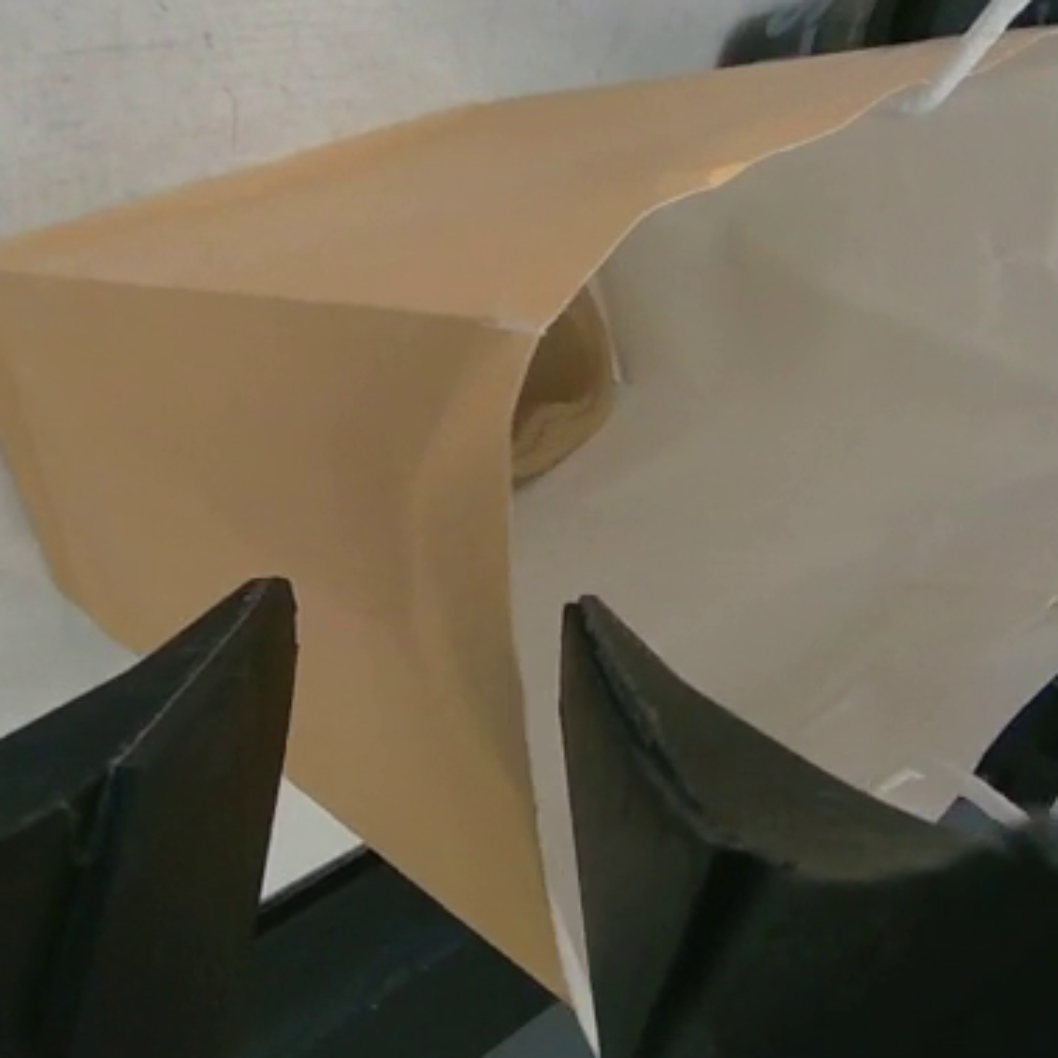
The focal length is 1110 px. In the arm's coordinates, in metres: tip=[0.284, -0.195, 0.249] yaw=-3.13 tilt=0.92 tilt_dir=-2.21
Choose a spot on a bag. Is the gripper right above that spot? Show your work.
Bag: at (899, 394)
Where the gripper would land: (411, 605)
Gap right in the picture: about 0.202 m
Gap up in the picture: about 0.009 m
Picture right, in the arm's axes = (cos(yaw), sin(yaw)) = (cos(-3.13), sin(-3.13)) = (-1.000, -0.012)
Picture up, in the arm's axes = (-sin(yaw), cos(yaw)) = (0.012, -1.000)
Move = gap right * picture right + gap up * picture up = 0.202 * (-1.000, -0.012) + 0.009 * (0.012, -1.000) = (-0.202, -0.011) m
Goal = tip + move = (0.284, -0.195) + (-0.202, -0.011) = (0.082, -0.206) m
Length of the move = sqrt((-0.202)^2 + (-0.011)^2) = 0.202 m
Lined up (within 0.02 m)? 0.202 >= 0.02, so no
